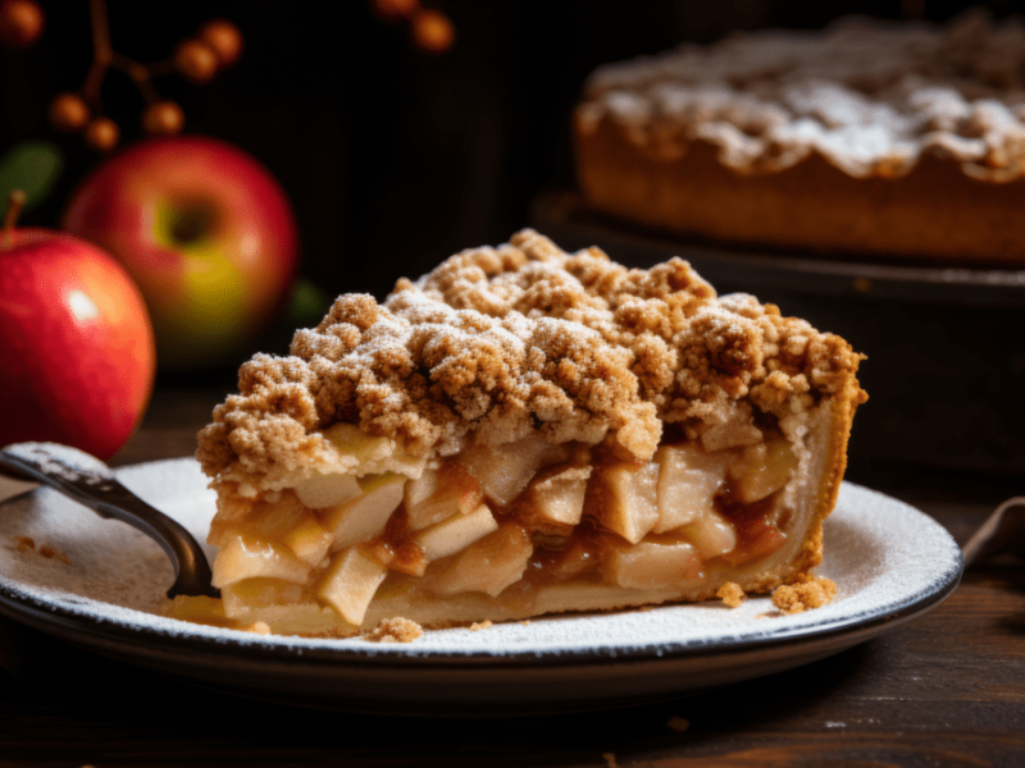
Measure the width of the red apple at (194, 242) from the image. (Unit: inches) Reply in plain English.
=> Close to 2.6 in.
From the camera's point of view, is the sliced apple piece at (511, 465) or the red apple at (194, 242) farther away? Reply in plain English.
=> The red apple is the farther one.
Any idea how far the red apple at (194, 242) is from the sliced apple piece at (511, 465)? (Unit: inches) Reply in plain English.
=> They're about 9.0 in apart.
